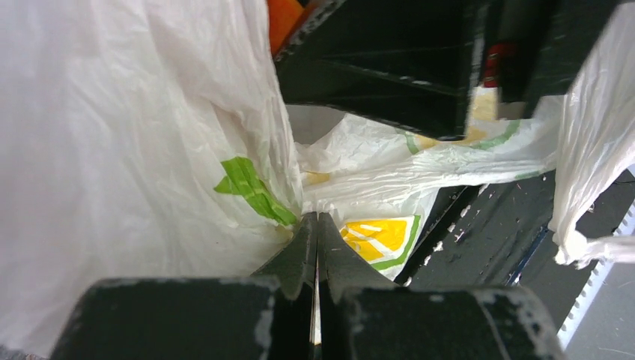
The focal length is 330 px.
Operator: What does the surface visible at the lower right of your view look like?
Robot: It is a dark, scuffed surface with small pale bits on it and a light strip along its edge.
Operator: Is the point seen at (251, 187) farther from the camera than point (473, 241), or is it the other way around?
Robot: point (473, 241)
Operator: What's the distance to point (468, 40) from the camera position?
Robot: 7 centimeters
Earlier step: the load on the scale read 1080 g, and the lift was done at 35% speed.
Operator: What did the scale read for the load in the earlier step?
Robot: The scale read 1080 g.
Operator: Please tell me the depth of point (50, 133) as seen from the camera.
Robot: 15 centimeters
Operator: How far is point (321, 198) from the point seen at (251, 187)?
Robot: 3 centimeters
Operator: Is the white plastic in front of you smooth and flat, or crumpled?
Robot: Crumpled
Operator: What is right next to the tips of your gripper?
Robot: A white plastic bag with green and yellow printing is right next to your gripper tips.
